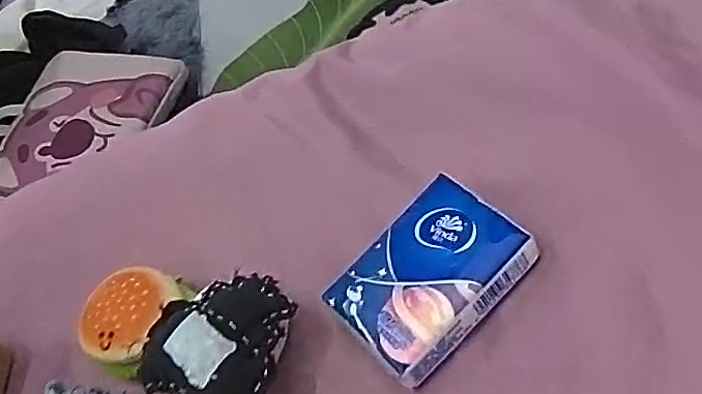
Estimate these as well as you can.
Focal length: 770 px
Which side of the burger squishy, left or right as the camera sees it, would you poke so that it slides farther from the blue tissue pack?
a: left b: right
Answer: b
The black stitched pouch would end up on which side, left or right, if the picture were turned through 180°?
a: right b: left
Answer: a
Interpolating halfway from the blue tissue pack toward the black stitched pouch, is the new point to the left or right of where you started?
a: right b: left
Answer: b
Is the burger squishy lost if only the right half of the frame is kept?
a: no b: yes
Answer: b
